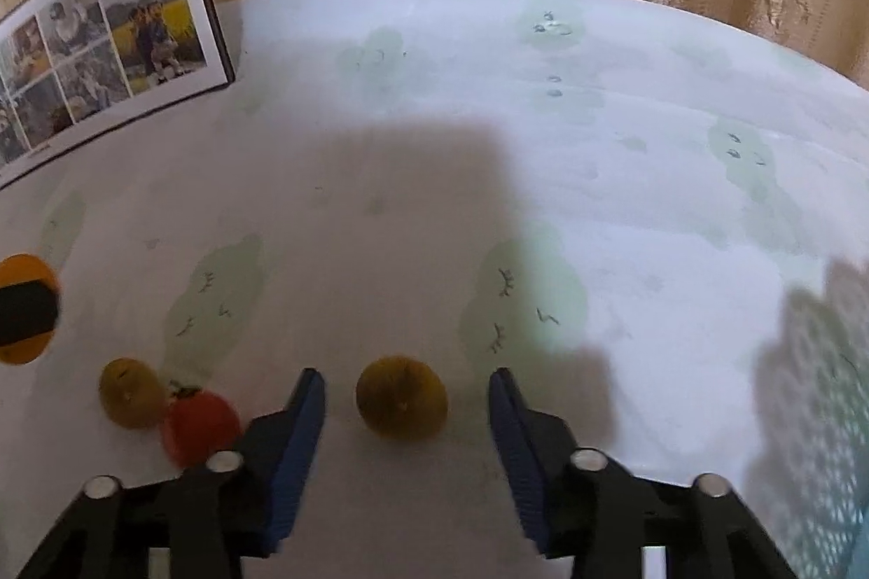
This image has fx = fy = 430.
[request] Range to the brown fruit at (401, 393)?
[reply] 11.5cm
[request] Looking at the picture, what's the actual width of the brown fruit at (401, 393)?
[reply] 2.7cm
